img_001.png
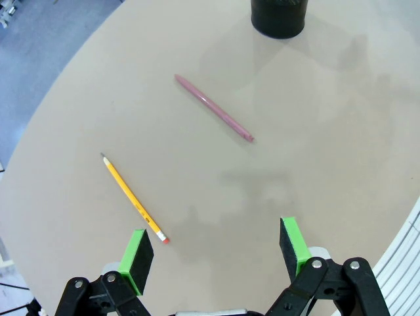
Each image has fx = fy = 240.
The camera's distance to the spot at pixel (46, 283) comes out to 12.9 inches.
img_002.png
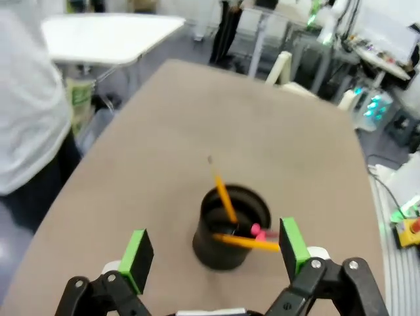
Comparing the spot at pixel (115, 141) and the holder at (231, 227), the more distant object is the spot at pixel (115, 141).
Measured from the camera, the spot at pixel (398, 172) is 24.2 inches away.
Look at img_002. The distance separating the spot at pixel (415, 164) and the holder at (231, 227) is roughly 25.4 inches.
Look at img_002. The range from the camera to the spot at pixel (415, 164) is 20.7 inches.
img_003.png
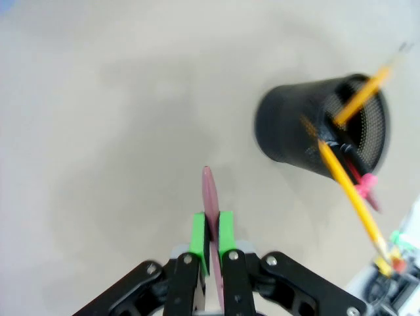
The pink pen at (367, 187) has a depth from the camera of 5.2 inches.
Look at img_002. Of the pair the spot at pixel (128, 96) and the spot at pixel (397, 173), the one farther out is the spot at pixel (128, 96).
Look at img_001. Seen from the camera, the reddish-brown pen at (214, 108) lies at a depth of 12.0 inches.
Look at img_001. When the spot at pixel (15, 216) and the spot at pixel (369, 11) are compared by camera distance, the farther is the spot at pixel (15, 216).
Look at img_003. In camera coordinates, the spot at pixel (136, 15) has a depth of 7.1 inches.
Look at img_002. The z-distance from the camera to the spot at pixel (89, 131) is 59.9 inches.
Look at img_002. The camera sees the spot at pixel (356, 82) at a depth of 87.2 inches.
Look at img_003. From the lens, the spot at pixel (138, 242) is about 8.8 inches away.
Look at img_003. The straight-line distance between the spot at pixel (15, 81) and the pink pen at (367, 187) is 11.9 inches.
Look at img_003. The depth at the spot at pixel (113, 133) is 7.8 inches.
